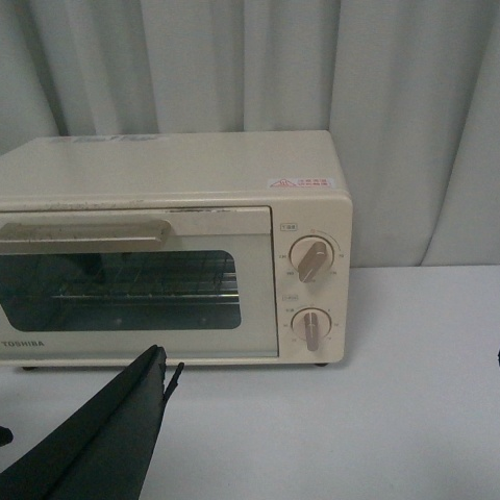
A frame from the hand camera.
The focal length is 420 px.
you're the gripper. is the knobs at <310, 259> less than 20 inches from your fingertips? -> yep
